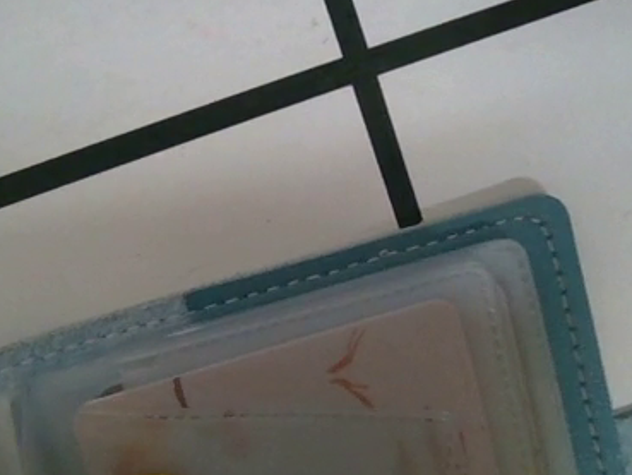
- Compute the depth of the point at 261,79 in camera coordinates.
- 9.7 cm
- How far from the point at 526,312 is the point at 408,119?
- 3.4 cm
- distance from camera to the point at 163,367?
- 9.5 cm
- Estimate the distance from the camera to the point at 548,270.
- 10.2 cm
- In this photo, does the point at 526,312 lie less than 20 cm from the point the shot was taken from? Write 1 for yes and 0 for no.
- 1
